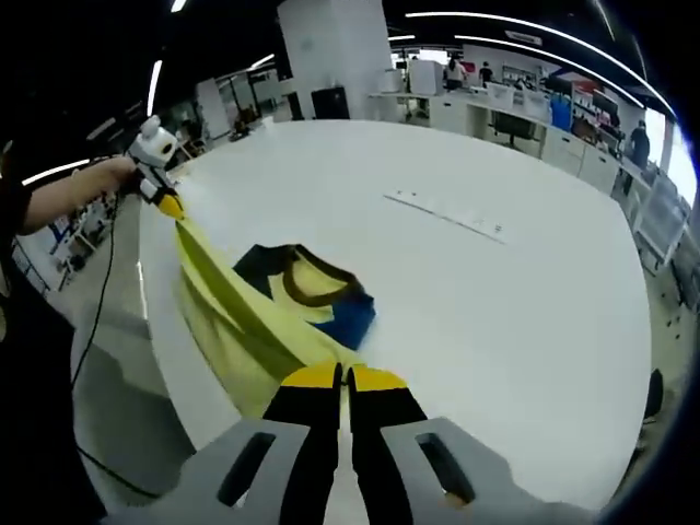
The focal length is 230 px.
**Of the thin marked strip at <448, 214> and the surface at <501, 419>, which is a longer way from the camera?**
thin marked strip at <448, 214>

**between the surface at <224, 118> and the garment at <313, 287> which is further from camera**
surface at <224, 118>

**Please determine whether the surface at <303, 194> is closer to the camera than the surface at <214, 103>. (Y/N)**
Y

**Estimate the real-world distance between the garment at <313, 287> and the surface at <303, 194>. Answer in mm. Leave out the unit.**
316

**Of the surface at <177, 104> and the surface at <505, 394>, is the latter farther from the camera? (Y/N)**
N

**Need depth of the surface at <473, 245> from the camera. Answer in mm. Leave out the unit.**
358

